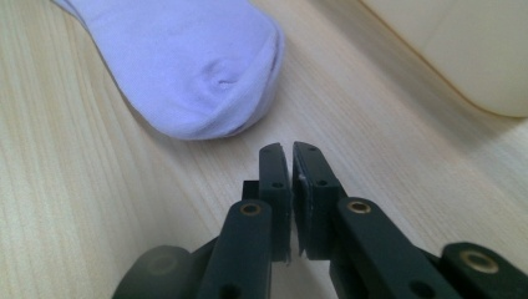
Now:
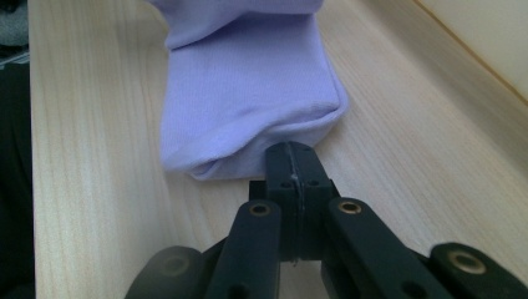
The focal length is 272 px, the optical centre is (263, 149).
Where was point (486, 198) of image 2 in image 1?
[332, 65]
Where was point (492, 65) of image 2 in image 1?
out of view
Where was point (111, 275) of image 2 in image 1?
[43, 144]
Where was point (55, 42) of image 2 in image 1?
out of view
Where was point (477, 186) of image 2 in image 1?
[327, 58]
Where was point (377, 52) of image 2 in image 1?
out of view
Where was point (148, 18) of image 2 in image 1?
out of view
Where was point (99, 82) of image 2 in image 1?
[20, 12]
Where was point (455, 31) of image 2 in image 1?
out of view
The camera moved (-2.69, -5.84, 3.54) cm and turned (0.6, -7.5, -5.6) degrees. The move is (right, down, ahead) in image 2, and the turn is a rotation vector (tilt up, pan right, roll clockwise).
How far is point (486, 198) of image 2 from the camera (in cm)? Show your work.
Same point in image 1: (332, 65)
Lens distortion: small
Corrected for the turn = (332, 65) rotated by (-0.6, 7.5, 5.6) degrees = (379, 74)
Disparity in y = 74 - 198 = -124 px
Pixels from centre = 74 - 149 = -75 px
Depth = (focal length × move down - pixels from centre × move ahead) / disparity = (272 × (-5.84) - (-75) × 3.54) / (-124) = (-1588.48 - (-265.5)) / (-124) = -1322.98 / (-124) = 10.7 cm
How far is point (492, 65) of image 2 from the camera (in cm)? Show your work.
Same point in image 1: out of view, so can't triangulate
Depth by eye ≈ 12.6 cm
